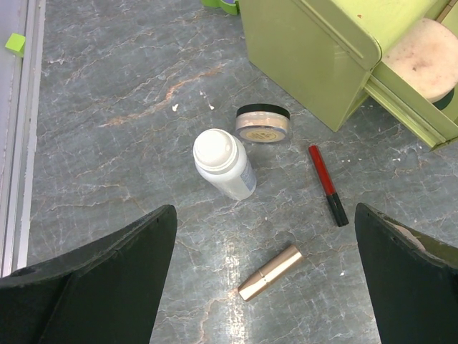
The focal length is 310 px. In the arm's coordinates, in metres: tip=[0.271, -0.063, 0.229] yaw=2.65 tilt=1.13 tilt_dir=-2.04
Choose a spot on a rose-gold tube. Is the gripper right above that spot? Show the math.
Rose-gold tube: at (277, 266)
Spot straight below the gripper: (274, 235)
Gap right in the picture ≈ 0.003 m
Gap up in the picture ≈ -0.035 m
Picture right, in the arm's axes = (cos(yaw), sin(yaw)) = (cos(2.65), sin(2.65)) = (-0.882, 0.472)
Picture up, in the arm's axes = (-sin(yaw), cos(yaw)) = (-0.472, -0.882)
Move = gap right × picture right + gap up × picture up = 0.003 × (-0.882, 0.472) + (-0.035) × (-0.472, -0.882) = (0.014, 0.032) m
Target = tip + move = (0.271, -0.063) + (0.014, 0.032) = (0.285, -0.031) m
Distance to move = √(0.014² + 0.032²) = 0.035 m
Lined up (within 0.02 m)? 0.035 ≥ 0.02, so no
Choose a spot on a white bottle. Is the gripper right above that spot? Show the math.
White bottle: at (224, 168)
Spot straight below the gripper: (274, 235)
Gap right in the picture ≈ -0.035 m
Gap up in the picture ≈ 0.044 m
Picture right, in the arm's axes = (cos(yaw), sin(yaw)) = (cos(2.65), sin(2.65)) = (-0.882, 0.472)
Picture up, in the arm's axes = (-sin(yaw), cos(yaw)) = (-0.472, -0.882)
Move = gap right × picture right + gap up × picture up = -0.035 × (-0.882, 0.472) + 0.044 × (-0.472, -0.882) = (0.010, -0.055) m
Target = tip + move = (0.271, -0.063) + (0.010, -0.055) = (0.281, -0.118) m
Distance to move = √(0.010² + (-0.055)²) = 0.056 m
Lined up (within 0.02 m)? 0.056 ≥ 0.02, so no
